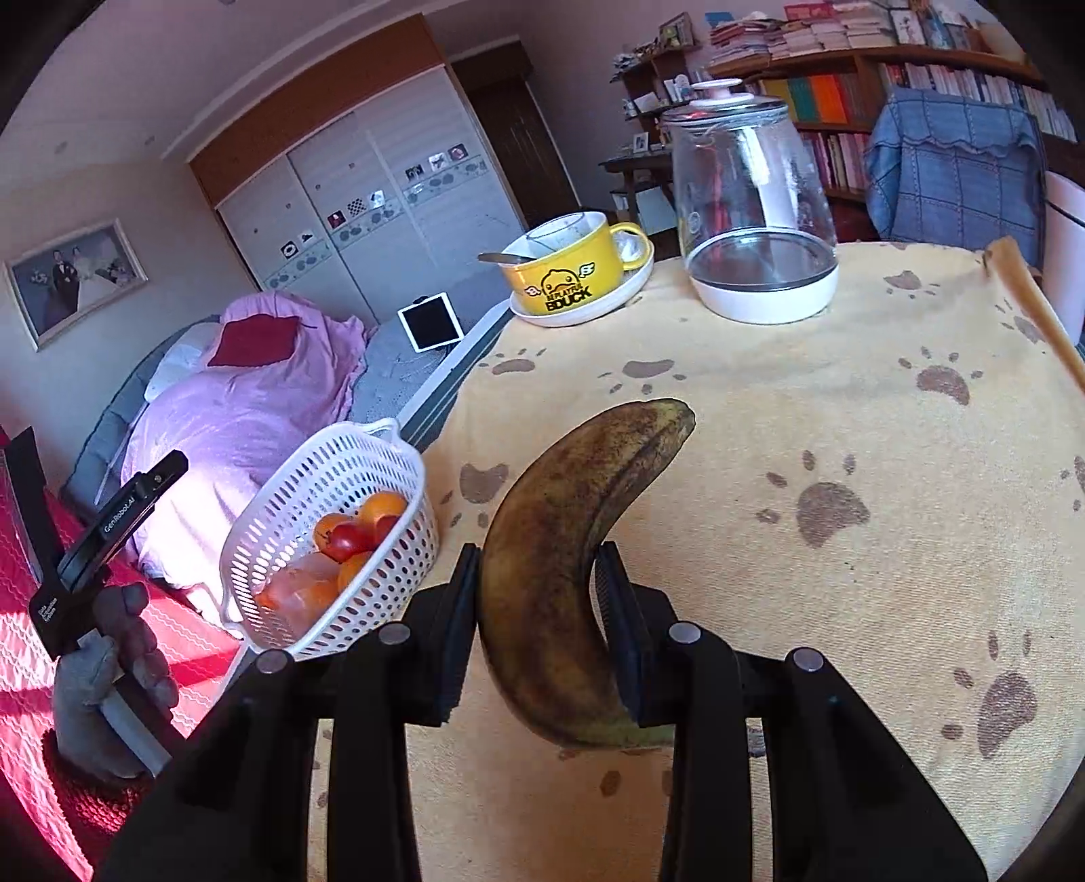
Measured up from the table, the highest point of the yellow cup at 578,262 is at 8.0 cm.
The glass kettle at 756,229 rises 17.7 cm from the table.
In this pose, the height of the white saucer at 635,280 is 2.9 cm.
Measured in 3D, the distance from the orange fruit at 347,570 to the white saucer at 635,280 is 36.5 cm.
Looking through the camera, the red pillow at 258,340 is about 159.8 cm away.
